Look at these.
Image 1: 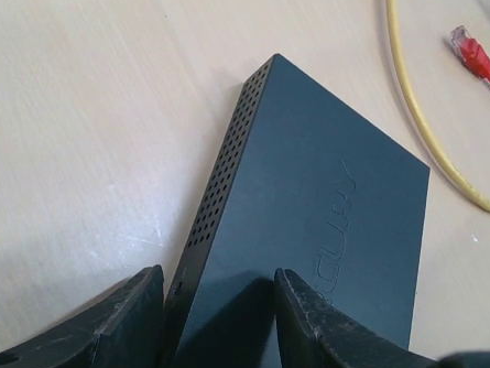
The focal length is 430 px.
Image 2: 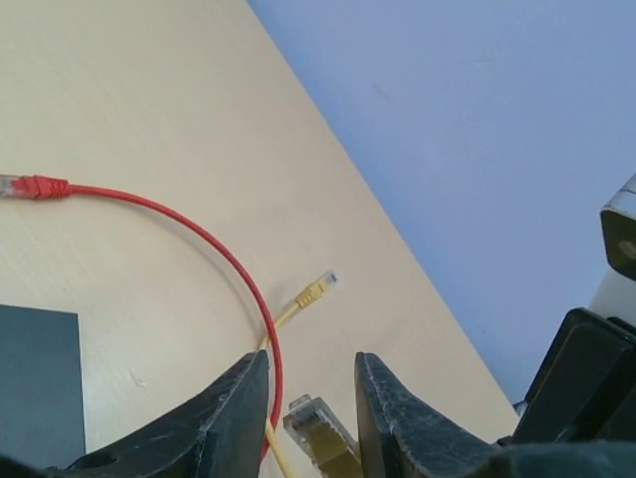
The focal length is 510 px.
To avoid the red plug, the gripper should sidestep right.
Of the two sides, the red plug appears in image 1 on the right.
